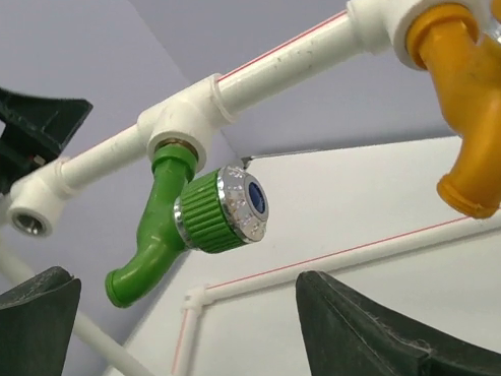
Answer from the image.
> The fitting located at (185, 118) — how far ahead of the fingertips along the approach axis?
A) 5.2 cm
B) 13.8 cm
C) 3.2 cm
D) 8.4 cm
B
> Tell me whether the jaws would still fall short of the green faucet located at (206, 213) once pushed 6.3 cm along their axis.
A) Yes
B) No
B
> Estimate how far the green faucet located at (206, 213) sits to the left or right of the gripper tips.
right by 0.9 cm
